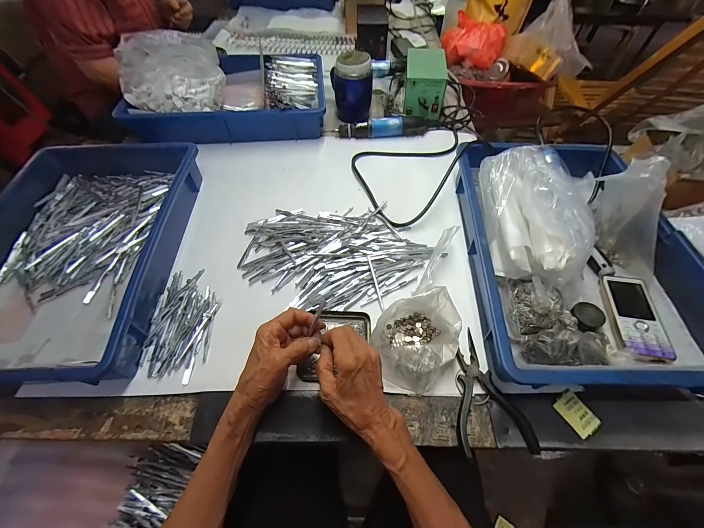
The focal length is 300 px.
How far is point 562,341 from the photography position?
0.351 meters

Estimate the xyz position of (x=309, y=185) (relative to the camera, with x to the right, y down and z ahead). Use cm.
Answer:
(-8.5, -15.7, 59.5)

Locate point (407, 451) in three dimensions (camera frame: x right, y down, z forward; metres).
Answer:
(0.055, 0.185, 0.293)

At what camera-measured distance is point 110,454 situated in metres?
0.509

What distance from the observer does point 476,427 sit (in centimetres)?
36.2

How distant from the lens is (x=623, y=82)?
100.1 cm

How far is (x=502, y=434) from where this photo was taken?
1.163 feet

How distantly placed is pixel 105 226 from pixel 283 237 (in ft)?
1.080

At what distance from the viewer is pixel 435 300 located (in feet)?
1.298

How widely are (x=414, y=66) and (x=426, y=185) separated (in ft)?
1.105

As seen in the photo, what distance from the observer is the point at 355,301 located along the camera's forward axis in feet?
1.494

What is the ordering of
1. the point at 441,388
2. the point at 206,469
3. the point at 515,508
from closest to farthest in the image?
the point at 206,469
the point at 441,388
the point at 515,508

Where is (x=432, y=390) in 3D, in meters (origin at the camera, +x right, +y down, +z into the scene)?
(0.104, 0.163, 0.382)

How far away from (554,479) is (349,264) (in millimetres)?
970

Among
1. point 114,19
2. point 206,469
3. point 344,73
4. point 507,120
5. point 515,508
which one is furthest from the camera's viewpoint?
point 507,120

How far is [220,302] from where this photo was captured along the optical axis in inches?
17.80

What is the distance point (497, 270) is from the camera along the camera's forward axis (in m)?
0.454

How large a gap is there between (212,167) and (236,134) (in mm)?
98

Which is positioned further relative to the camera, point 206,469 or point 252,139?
point 252,139

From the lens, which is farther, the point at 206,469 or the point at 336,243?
the point at 336,243

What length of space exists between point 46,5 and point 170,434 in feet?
3.181

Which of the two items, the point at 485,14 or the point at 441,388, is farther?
the point at 485,14

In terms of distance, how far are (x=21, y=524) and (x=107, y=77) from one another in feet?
3.096
